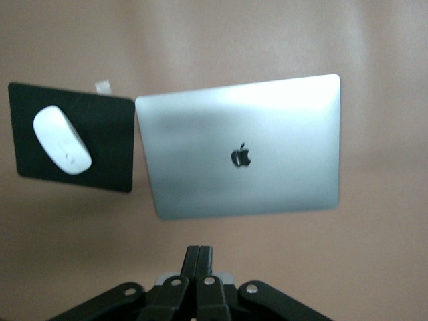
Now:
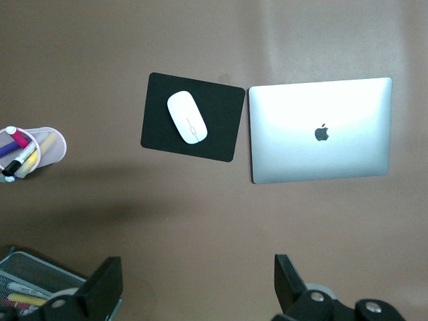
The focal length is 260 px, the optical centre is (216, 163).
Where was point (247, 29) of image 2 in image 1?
[124, 14]
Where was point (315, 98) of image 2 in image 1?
[230, 109]
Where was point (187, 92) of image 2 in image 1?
[57, 108]
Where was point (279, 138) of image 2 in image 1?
[186, 164]
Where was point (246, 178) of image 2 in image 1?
[151, 214]
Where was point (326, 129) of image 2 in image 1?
[246, 151]
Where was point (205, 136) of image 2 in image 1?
[89, 163]
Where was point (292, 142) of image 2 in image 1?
[203, 169]
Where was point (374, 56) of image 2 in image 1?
[313, 44]
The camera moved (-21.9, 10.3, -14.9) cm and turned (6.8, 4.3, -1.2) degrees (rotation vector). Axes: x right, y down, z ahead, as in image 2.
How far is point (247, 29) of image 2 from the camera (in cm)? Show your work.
Same point in image 1: (124, 14)
Lens distortion: small
Without the rotation = (124, 14) rotated by (-6.8, -4.3, 1.2) degrees = (110, 47)
Disparity in x = 110 − 247 = -137 px
Pixels from centre = 110 − 216 = -106 px
Depth = (focal length × move right − pixels from centre × move ahead) ÷ disparity = (260 × (-21.9) − (-106) × (-14.9)) ÷ (-137) = (-5694 − 1579.4) ÷ (-137) = -7273.4 ÷ (-137) = 53.1 cm
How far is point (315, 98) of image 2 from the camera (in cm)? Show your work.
Same point in image 1: (230, 109)
Lens distortion: small
Without the rotation = (230, 109) rotated by (-6.8, -4.3, 1.2) degrees = (211, 141)
Disparity in x = 211 − 315 = -104 px
Pixels from centre = 211 − 216 = -5 px
Depth = (focal length × move right − pixels from centre × move ahead) ÷ disparity = (260 × (-21.9) − (-5) × (-14.9)) ÷ (-104) = (-5694 − 74.5) ÷ (-104) = -5768.5 ÷ (-104) = 55.5 cm
